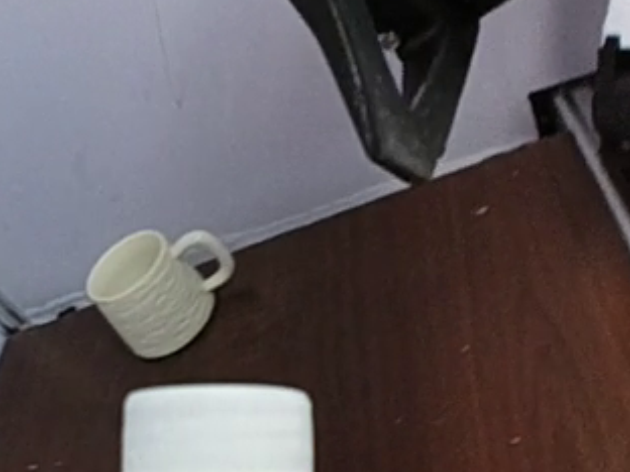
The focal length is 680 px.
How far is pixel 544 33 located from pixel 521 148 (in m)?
0.115

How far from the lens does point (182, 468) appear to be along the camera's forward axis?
0.073 metres

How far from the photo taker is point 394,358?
515 mm

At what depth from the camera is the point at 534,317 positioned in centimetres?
48.3

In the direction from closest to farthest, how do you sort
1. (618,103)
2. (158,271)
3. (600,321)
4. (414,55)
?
(414,55), (618,103), (600,321), (158,271)

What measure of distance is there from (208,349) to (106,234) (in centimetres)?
24.9

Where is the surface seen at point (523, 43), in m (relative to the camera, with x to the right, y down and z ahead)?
(0.205, -0.187, 0.627)

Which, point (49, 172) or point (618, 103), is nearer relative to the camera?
point (618, 103)

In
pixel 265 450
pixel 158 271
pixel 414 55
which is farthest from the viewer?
pixel 158 271

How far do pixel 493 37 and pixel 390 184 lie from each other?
0.192 meters

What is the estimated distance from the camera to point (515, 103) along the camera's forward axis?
66.8 centimetres

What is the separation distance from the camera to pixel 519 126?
26.99 inches

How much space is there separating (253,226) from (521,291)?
354 mm

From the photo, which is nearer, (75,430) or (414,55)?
(414,55)

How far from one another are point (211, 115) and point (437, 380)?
0.356 m

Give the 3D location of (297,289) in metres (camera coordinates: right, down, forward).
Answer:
(-0.016, 0.049, 0.621)

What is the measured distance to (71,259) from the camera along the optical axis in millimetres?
804

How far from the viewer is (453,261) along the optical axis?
56.1cm

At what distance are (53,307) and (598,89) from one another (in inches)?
28.23

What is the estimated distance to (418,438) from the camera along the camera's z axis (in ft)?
1.482

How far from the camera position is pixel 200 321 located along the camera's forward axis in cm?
63.1

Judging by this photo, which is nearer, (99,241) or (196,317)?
(196,317)

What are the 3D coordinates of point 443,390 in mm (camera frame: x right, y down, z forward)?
(93, 108, 473)
